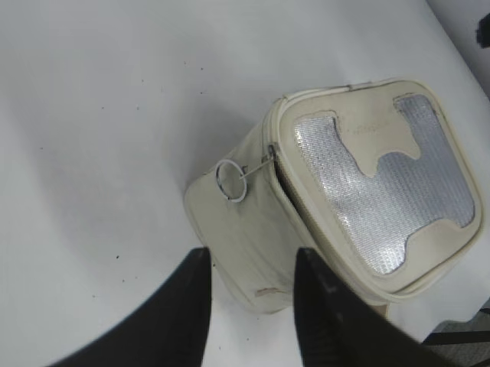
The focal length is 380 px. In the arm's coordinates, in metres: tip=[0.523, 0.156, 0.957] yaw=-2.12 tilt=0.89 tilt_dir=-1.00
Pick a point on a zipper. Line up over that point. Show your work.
Zipper: at (282, 170)
Going straight down, the gripper lands at: (124, 309)
Offset right in the picture ≈ 0.054 m
Offset up in the picture ≈ 0.073 m
Picture right, in the arm's axes = (cos(yaw), sin(yaw)) = (cos(-2.12), sin(-2.12)) = (-0.522, -0.853)
Picture up, in the arm's axes = (-sin(yaw), cos(yaw)) = (0.853, -0.522)
Move = offset right × picture right + offset up × picture up = 0.054 × (-0.522, -0.853) + 0.073 × (0.853, -0.522) = (0.034, -0.084) m
Goal = tip + move = (0.523, 0.156) + (0.034, -0.084) = (0.557, 0.072) m
Length of the move = √(0.034² + (-0.084)²) = 0.091 m
Lined up before moving (within 0.02 m)? 0.091 ≥ 0.02, so no
